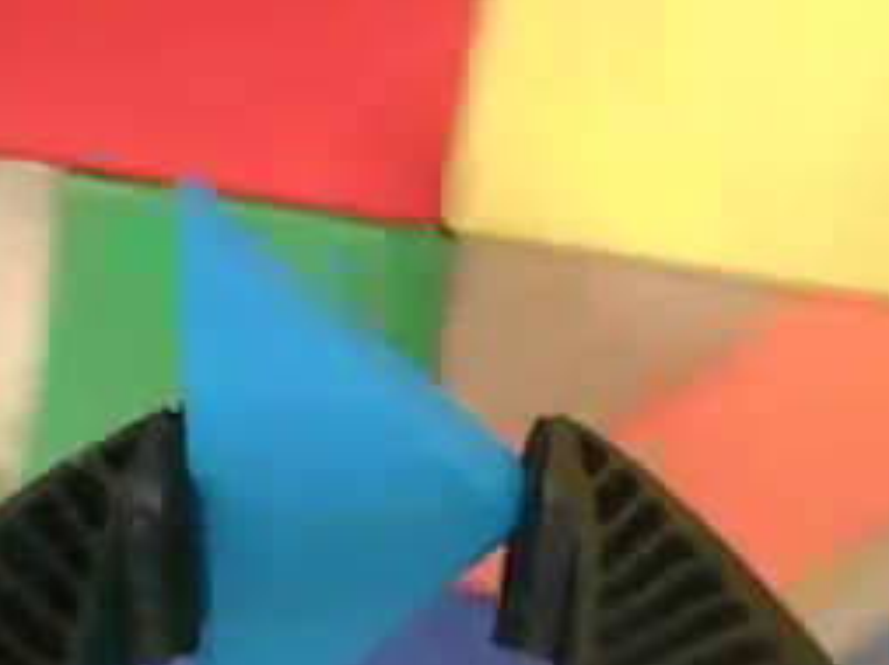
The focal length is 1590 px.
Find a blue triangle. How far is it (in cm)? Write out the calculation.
Position in the image: (348, 481)
Endpoints: (194, 479), (516, 464)
Apparent size = sqrt((516 - 194)^2 + (479 - 464)^2) = 322 px
Actual size ≈ 2.3 cm
Depth = focal length * actual size / apparent size = 1590 * 2.3 / 322 = 11.4 cm
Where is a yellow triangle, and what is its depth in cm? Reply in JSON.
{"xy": [729, 68], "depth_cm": 14.0}
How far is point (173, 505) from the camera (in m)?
0.112
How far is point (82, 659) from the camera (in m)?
0.097
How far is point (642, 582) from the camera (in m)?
0.104
